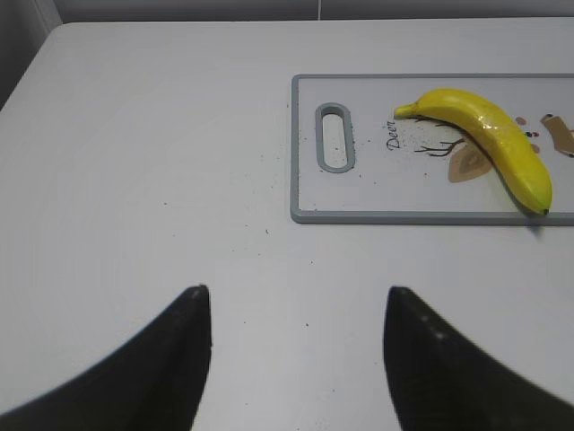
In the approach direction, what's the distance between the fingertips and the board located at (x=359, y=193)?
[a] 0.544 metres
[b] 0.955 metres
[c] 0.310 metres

[c]

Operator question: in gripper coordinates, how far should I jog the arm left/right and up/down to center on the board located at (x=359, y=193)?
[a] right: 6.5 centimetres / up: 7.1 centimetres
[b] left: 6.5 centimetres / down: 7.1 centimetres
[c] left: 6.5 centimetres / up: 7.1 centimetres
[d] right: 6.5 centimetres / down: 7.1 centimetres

[d]

